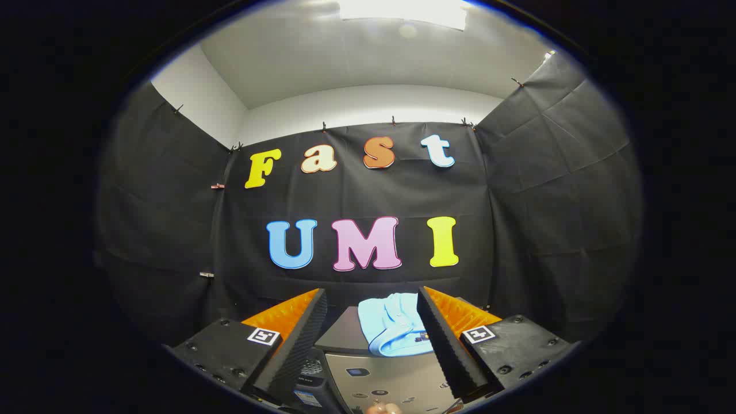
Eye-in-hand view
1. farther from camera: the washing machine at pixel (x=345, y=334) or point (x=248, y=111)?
Point (x=248, y=111)
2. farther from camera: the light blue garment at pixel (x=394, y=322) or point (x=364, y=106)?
Point (x=364, y=106)
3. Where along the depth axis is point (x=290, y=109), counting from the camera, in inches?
65.5 in
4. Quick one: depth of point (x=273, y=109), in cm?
170.2 cm
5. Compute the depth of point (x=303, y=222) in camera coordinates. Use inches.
39.1 in
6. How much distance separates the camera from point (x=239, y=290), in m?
0.865 m
